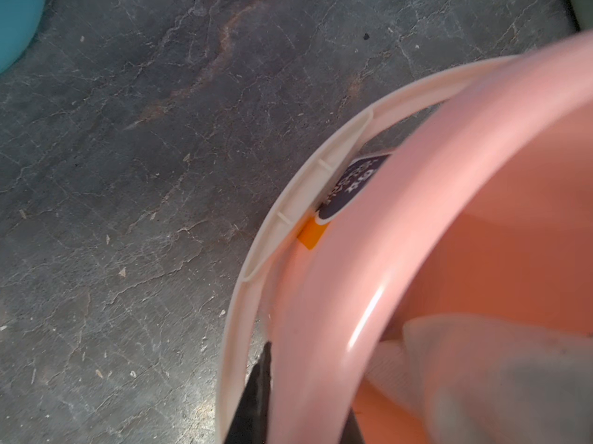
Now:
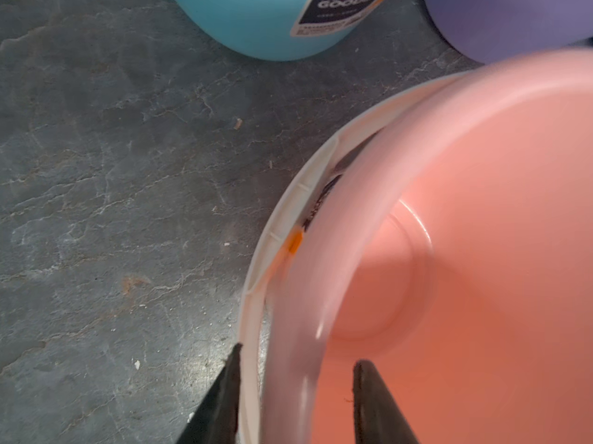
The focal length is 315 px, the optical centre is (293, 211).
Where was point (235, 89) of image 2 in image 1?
out of view
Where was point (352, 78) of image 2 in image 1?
[90, 73]
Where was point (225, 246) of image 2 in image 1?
[2, 330]
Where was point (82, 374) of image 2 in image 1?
out of view
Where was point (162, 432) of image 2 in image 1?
out of view
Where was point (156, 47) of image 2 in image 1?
out of view
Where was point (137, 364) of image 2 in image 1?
out of view
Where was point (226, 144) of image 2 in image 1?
out of view
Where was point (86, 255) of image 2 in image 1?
out of view
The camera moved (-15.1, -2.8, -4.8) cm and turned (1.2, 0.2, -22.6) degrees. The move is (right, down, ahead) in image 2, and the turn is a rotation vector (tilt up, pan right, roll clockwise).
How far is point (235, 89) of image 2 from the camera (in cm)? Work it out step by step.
Match in image 1: out of view, so can't triangulate
Depth ≈ 24.8 cm
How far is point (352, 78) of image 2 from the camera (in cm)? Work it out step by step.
Match in image 1: (90, 73)
Lens distortion: small, but non-square pixels can throw off triangulation
Depth ≈ 27.2 cm
